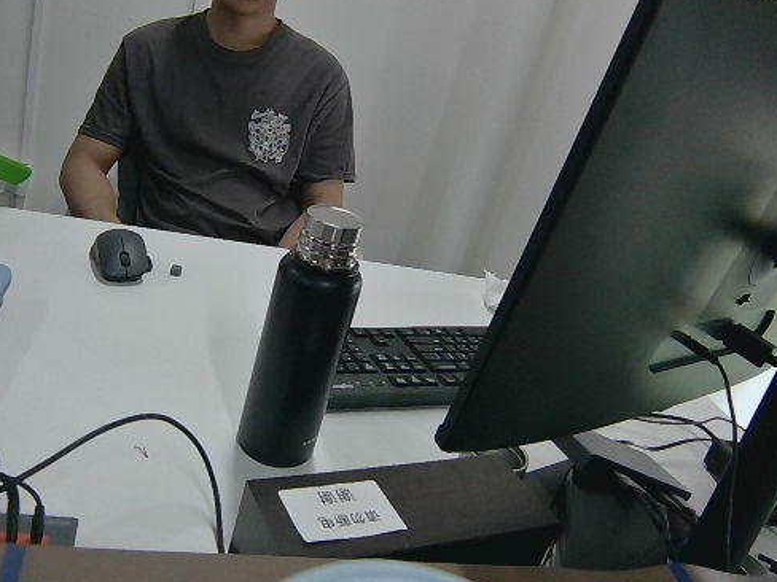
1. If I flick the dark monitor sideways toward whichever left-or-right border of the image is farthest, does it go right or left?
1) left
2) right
1)
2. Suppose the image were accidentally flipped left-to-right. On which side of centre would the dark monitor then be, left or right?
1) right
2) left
2)
